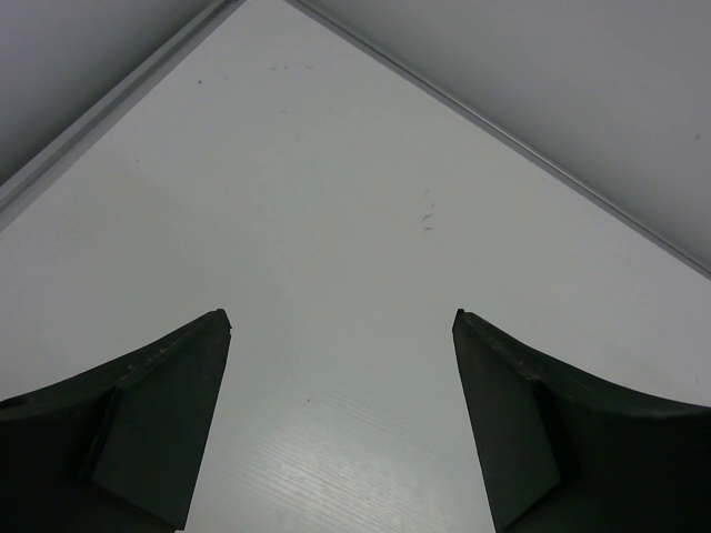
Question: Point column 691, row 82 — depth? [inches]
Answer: about 23.3 inches

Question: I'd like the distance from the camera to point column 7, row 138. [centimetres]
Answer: about 45.0 centimetres

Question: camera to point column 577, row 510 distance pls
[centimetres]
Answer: about 7.1 centimetres

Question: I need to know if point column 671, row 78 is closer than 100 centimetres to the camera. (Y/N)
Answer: Y

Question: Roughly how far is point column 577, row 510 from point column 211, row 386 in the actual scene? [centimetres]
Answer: about 10.2 centimetres

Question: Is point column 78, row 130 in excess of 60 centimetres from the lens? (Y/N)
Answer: N

